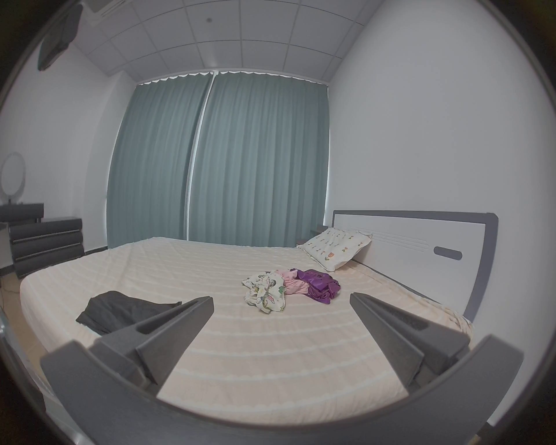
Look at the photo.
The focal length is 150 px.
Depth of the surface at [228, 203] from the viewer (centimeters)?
about 180.7 cm
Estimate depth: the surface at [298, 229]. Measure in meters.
about 1.969 m
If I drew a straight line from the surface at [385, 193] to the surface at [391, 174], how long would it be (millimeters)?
about 147 mm
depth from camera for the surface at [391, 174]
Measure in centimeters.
about 87.1 cm
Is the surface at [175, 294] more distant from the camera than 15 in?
yes
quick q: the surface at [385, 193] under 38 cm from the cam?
no
